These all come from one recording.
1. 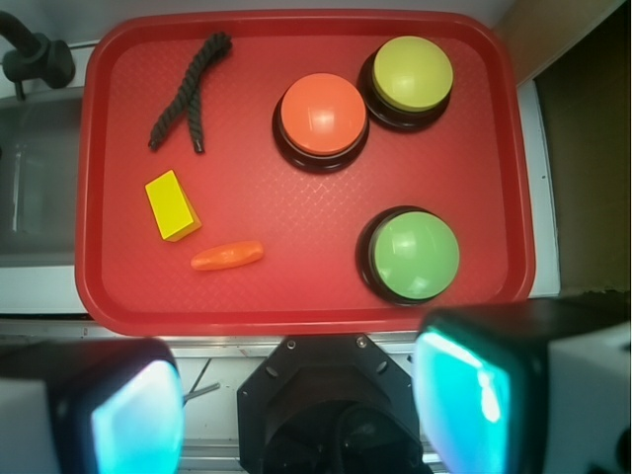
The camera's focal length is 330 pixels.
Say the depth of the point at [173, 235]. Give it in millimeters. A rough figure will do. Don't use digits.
two hundred seventy-five millimetres
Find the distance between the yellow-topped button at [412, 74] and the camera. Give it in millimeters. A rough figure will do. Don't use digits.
two hundred seventy-one millimetres
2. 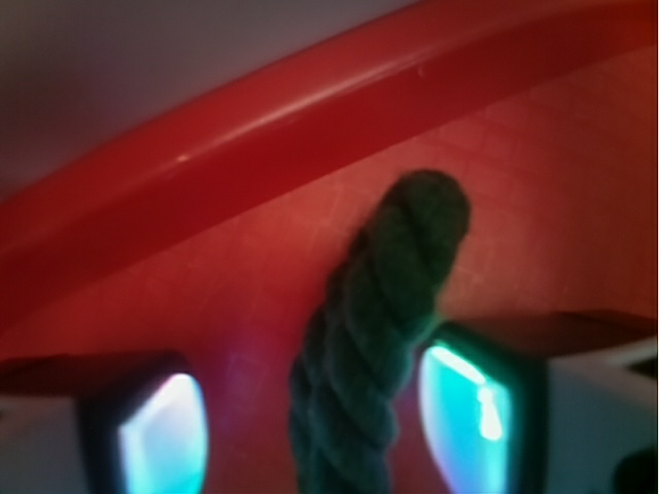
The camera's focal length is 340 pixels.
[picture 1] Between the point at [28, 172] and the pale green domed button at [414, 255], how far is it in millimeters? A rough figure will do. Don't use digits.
three hundred eighty-three millimetres
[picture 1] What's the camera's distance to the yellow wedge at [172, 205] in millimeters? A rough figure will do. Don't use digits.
two hundred seventy-eight millimetres
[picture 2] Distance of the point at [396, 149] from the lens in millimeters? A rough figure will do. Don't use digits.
seventy-two millimetres
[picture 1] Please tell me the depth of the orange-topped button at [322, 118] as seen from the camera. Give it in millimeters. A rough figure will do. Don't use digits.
two hundred sixty-five millimetres
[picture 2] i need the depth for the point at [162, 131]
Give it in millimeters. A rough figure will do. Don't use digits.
sixty-three millimetres
